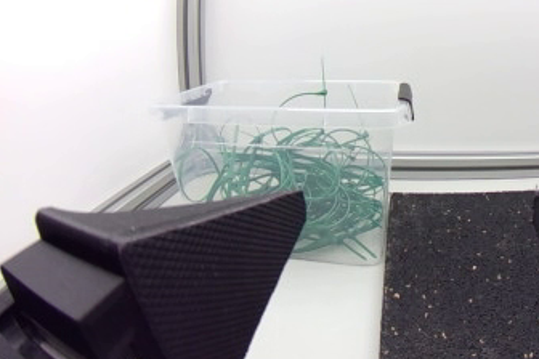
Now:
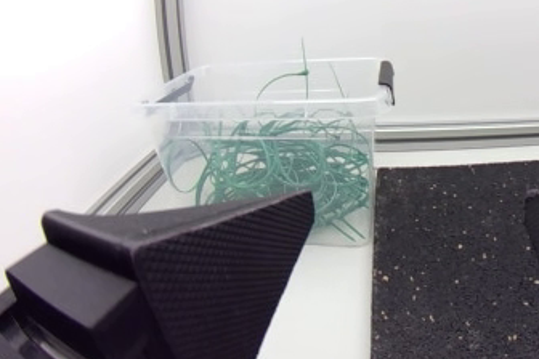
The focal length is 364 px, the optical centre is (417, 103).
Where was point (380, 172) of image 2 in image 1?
[394, 197]
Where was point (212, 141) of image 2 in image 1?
[226, 154]
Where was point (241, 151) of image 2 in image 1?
[255, 165]
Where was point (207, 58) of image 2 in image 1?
[226, 74]
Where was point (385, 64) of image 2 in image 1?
[404, 86]
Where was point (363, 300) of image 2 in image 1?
[372, 316]
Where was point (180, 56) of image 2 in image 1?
[198, 70]
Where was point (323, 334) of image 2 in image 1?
[329, 348]
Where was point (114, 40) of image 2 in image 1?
[134, 46]
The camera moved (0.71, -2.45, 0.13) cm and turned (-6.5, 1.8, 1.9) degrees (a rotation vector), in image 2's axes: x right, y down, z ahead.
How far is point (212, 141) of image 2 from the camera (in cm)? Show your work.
Match in image 1: (226, 154)
Lens distortion: too large to triangulate
Estimated depth ≈ 31.5 cm
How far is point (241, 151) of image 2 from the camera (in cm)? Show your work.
Match in image 1: (255, 165)
Lens distortion: too large to triangulate
Estimated depth ≈ 32.1 cm
